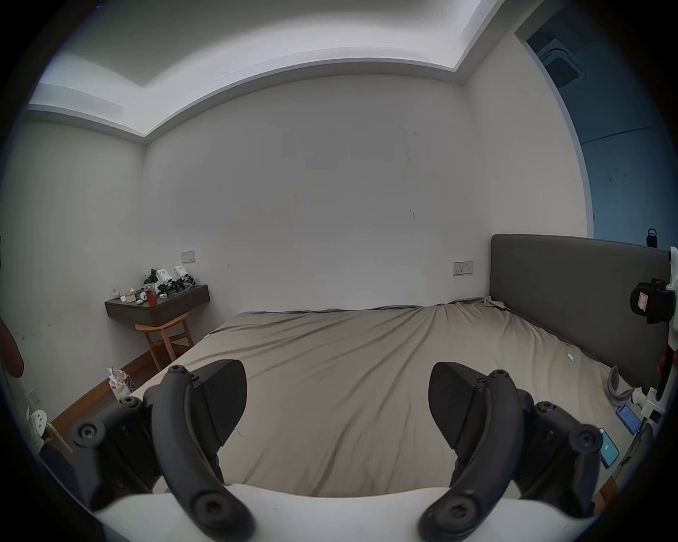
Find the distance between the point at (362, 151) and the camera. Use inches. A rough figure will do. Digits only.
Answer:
48
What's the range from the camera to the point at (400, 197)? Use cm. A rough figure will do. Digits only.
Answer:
125
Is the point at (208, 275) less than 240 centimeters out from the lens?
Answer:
yes
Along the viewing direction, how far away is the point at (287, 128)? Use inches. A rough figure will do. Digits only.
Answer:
47
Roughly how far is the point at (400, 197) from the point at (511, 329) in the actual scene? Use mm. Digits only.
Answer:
1073
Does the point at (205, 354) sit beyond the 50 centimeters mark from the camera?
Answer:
yes
